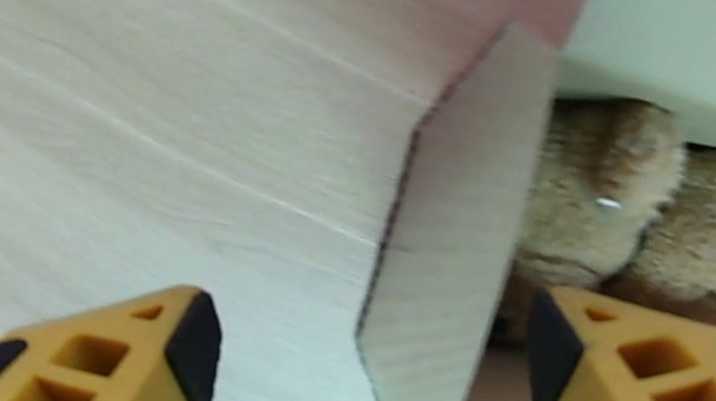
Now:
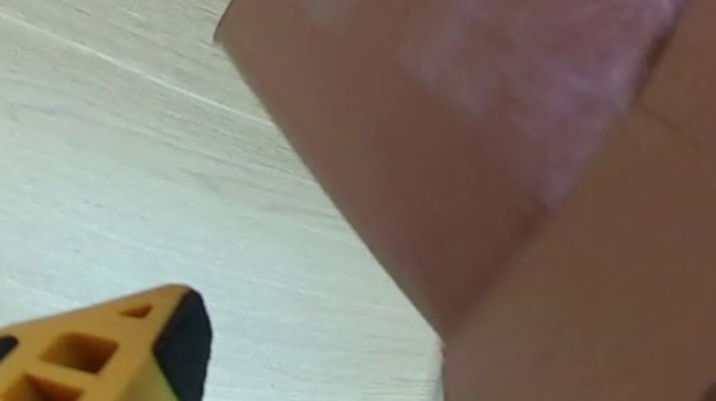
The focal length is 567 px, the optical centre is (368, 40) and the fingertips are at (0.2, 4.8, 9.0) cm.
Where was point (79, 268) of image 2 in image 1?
[262, 369]
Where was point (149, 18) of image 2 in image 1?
[337, 182]
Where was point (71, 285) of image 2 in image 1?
[252, 381]
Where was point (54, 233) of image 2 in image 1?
[243, 340]
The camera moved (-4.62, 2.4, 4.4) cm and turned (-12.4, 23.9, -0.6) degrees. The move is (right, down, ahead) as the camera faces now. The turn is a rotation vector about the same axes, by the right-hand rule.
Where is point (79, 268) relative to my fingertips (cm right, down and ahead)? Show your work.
In image 1: (262, 369)
Lens distortion: too large to triangulate
Depth ~ 23.5 cm
Right of the camera ~ -14.5 cm
Down from the camera ~ 11.4 cm
From the fingertips = (right, down, depth) - fingertips = (-14.5, 11.4, 23.5) - (0.2, 4.8, 9.0) = (-14.7, 6.6, 14.5) cm
Would closing now pinch that exact spot? no
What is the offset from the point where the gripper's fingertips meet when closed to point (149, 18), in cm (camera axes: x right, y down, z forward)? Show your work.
In image 1: (337, 182)
Lens distortion: too large to triangulate
Depth ~ 25.2 cm
Right of the camera ~ -10.4 cm
Down from the camera ~ -1.0 cm
From the fingertips = (right, down, depth) - fingertips = (-10.4, -1.0, 25.2) - (0.2, 4.8, 9.0) = (-10.6, -5.8, 16.2) cm
Would closing now pinch that exact spot? no
